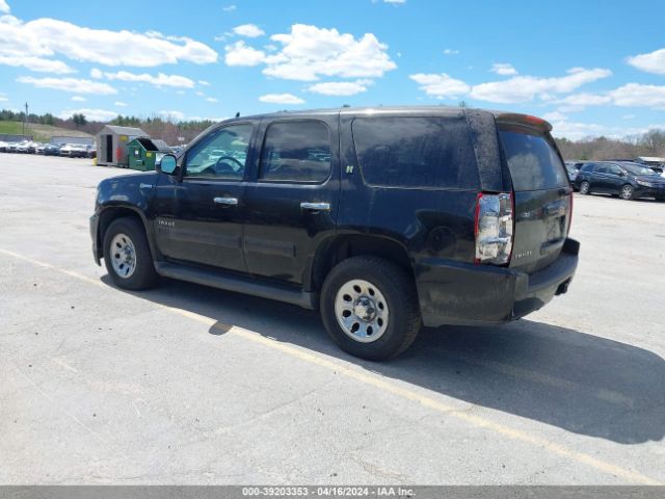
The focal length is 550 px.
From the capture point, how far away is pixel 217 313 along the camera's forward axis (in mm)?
5461

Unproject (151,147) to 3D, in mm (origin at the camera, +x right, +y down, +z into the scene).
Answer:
(-12862, -7260, 38812)

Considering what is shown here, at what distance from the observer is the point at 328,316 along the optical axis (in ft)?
14.6

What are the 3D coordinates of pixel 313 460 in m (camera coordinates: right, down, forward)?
(-0.10, 1.14, 2.96)

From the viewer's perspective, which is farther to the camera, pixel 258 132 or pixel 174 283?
pixel 174 283

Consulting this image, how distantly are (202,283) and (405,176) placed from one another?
2417 mm

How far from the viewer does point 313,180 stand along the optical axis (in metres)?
4.50

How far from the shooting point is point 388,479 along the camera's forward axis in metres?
2.80

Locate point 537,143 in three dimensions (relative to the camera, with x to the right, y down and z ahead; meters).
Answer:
(1.68, -0.86, 4.48)

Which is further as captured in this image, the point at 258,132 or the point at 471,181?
the point at 258,132

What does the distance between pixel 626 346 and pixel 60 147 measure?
66653 millimetres

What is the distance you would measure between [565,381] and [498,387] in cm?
57

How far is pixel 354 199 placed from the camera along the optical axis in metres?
4.20

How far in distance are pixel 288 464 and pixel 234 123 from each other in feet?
10.9

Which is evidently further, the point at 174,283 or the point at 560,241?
the point at 174,283

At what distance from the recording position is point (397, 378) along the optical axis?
4.03 m

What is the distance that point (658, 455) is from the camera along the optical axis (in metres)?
3.10

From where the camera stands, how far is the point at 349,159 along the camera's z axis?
14.1 feet

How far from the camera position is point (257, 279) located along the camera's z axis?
4980 mm

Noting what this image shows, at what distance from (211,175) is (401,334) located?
2459 mm

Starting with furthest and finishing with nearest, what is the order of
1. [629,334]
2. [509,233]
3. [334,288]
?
[629,334] > [334,288] > [509,233]

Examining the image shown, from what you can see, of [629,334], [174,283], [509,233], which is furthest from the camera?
[174,283]

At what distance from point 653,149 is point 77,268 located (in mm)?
79798
